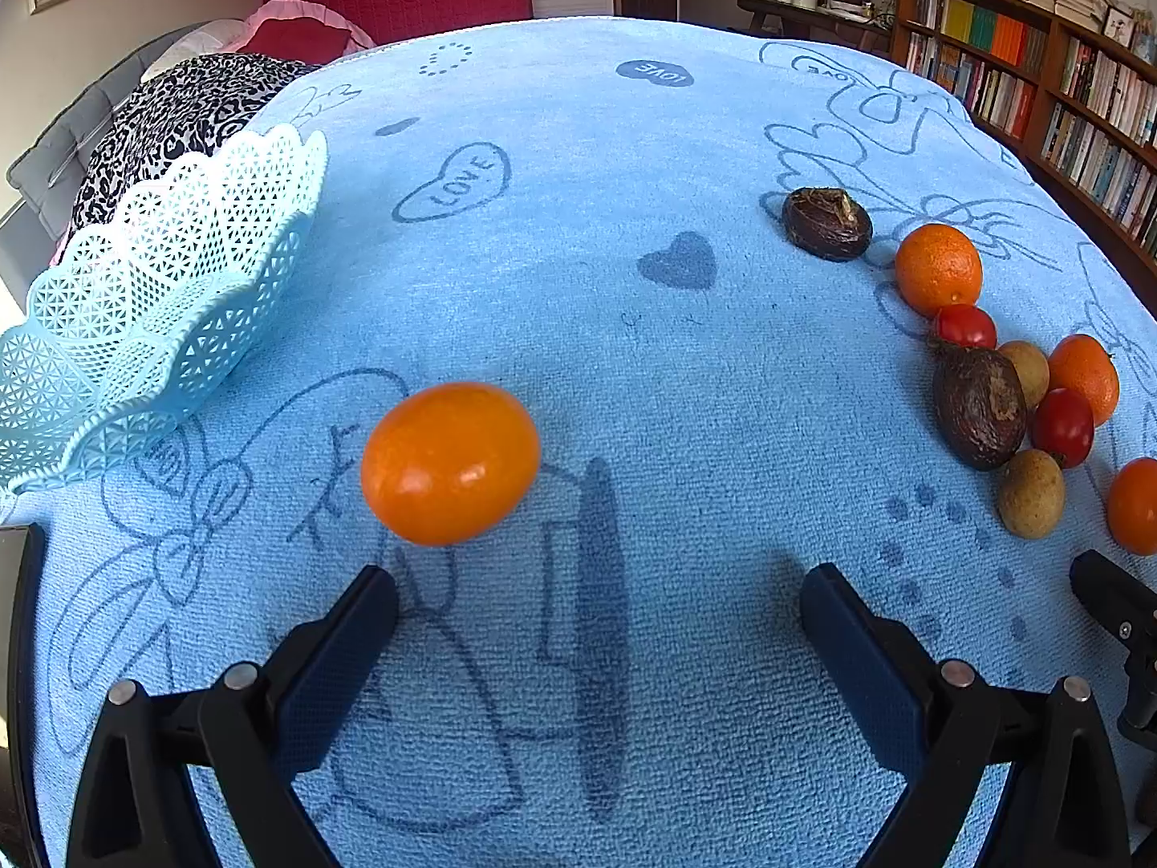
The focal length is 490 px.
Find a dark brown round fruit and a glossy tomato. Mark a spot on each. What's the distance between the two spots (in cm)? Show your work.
Dark brown round fruit: pixel (825, 223), depth ~ 17.1 cm
Glossy tomato: pixel (446, 466), depth ~ 9.8 cm
Difference across the image ~ 15.4 cm
Depth difference = 17.1 - 9.8 = 7.3 cm
Straight-line distance = sqrt(difference across the image**2 + depth difference**2) = sqrt(15.4**2 + 7.3**2) = 17.0 cm
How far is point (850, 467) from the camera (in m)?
0.127
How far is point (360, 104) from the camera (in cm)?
31.7
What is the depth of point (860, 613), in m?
0.080
